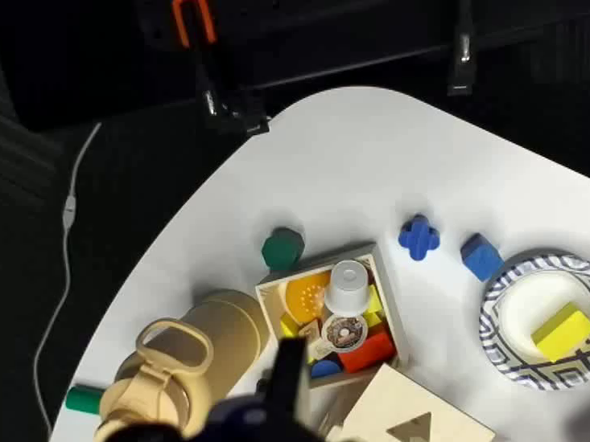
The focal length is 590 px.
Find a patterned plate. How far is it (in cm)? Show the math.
Location: (545, 374)
Opposite edges: (552, 255), (552, 389)
Apparent size = 389 - 255 = 134 px
True size ~ 14.7 cm
Depth = focal length * true size / apparent size = 590 * 14.7 / 134 = 64.7 cm
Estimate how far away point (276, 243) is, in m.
0.638
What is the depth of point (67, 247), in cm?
146.6
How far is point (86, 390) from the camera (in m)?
0.734
